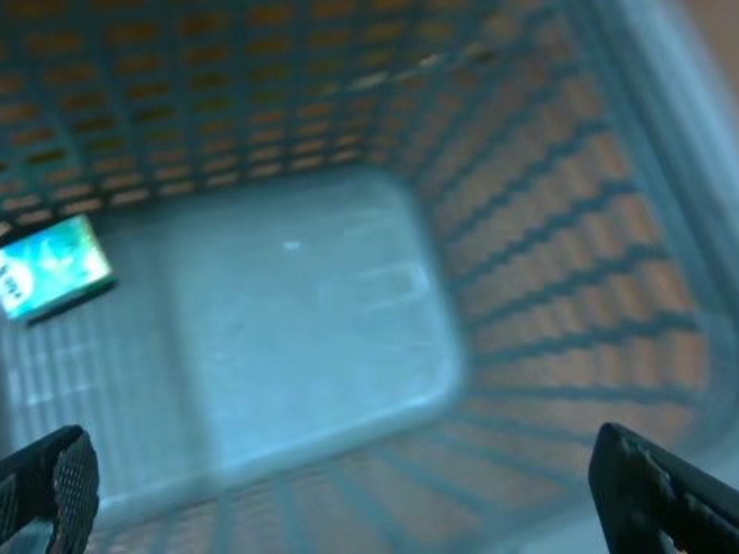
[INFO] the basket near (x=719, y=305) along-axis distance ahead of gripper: 11 cm.
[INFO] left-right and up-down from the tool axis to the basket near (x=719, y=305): 15 cm to the right and 3 cm down.
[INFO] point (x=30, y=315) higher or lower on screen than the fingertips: Higher.
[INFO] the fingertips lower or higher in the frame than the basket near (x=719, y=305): Lower.
